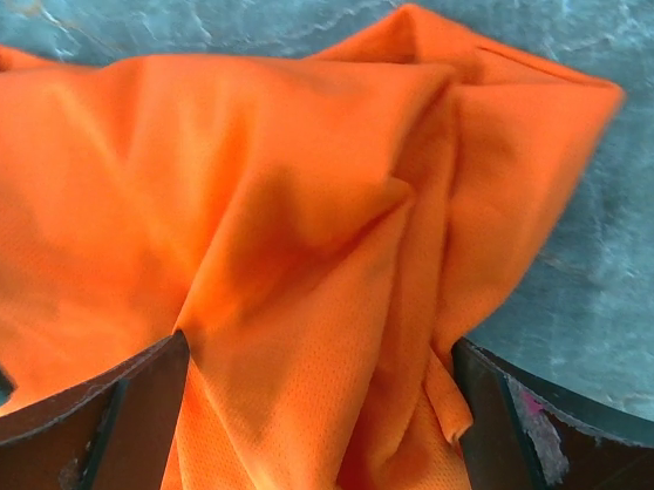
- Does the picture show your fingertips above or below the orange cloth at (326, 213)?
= below
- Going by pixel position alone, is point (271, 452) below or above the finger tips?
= below
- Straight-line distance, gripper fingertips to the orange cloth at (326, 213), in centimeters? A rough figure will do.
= 5
